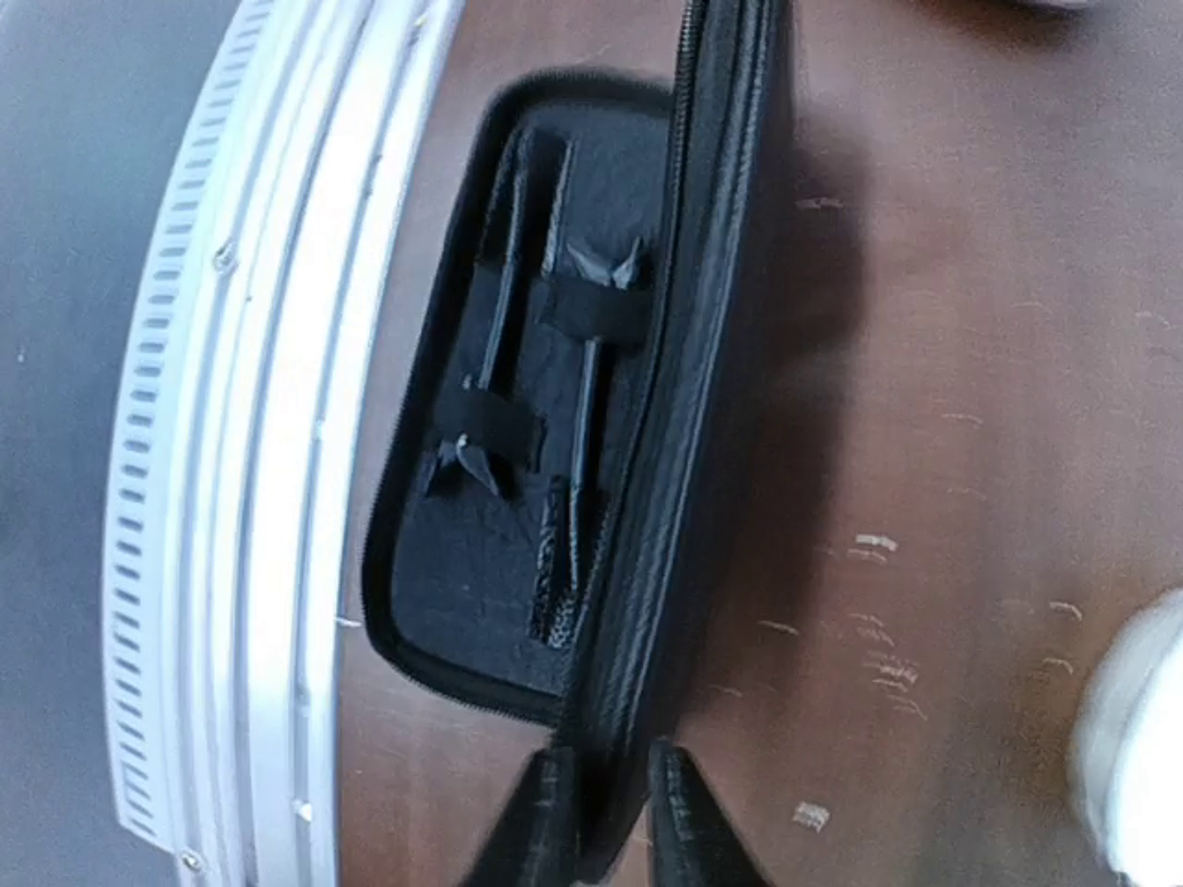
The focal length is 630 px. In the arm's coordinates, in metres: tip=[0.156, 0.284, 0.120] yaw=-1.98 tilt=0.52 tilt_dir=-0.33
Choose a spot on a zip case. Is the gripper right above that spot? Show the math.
Zip case: pixel (573, 435)
Where the gripper would land: (626, 637)
Offset right in the image: about -0.016 m
Offset up in the image: about 0.068 m
Image right, in the arm's axes = (cos(yaw), sin(yaw)) = (cos(-1.98), sin(-1.98)) = (-0.398, -0.917)
Image up, in the arm's axes = (-sin(yaw), cos(yaw)) = (0.917, -0.398)
Move = offset right * image right + offset up * image up = -0.016 * (-0.398, -0.917) + 0.068 * (0.917, -0.398) = (0.069, -0.012) m
New position = tip + move = (0.156, 0.284) + (0.069, -0.012) = (0.225, 0.272) m
Length of the move = sqrt(0.069^2 + (-0.012)^2) = 0.070 m
Lined up (within 0.02 m)? 0.070 >= 0.02, so no
